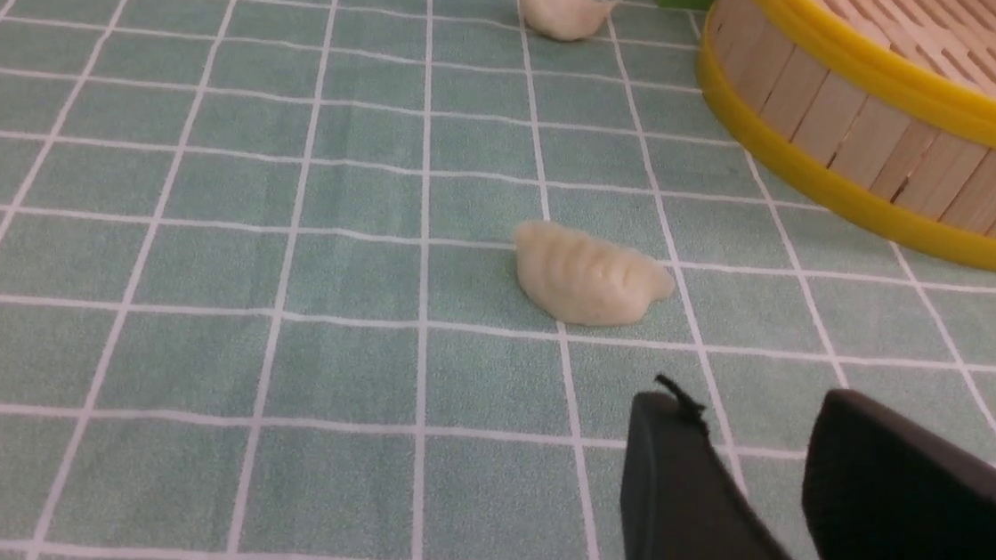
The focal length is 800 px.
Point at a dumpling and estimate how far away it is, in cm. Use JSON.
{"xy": [595, 282], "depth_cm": 27.0}
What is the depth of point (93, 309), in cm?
25.5
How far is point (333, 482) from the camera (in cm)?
22.3
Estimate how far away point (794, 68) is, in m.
0.33
